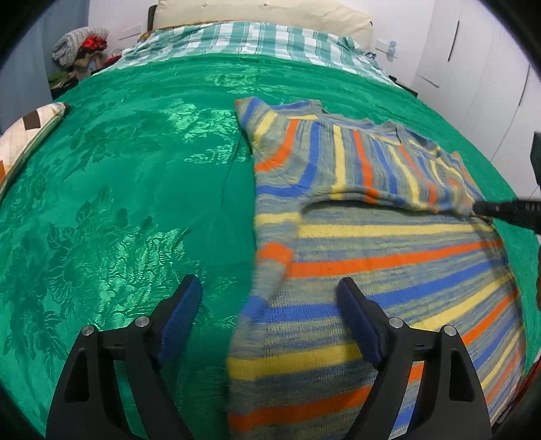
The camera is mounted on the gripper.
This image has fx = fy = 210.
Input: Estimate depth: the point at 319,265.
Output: 12.0cm
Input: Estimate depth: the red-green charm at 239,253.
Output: This image doesn't seem to have a red-green charm in it.
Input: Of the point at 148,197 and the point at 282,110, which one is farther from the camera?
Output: The point at 282,110
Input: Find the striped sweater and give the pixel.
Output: 388,244
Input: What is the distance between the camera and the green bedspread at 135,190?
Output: 13.9cm
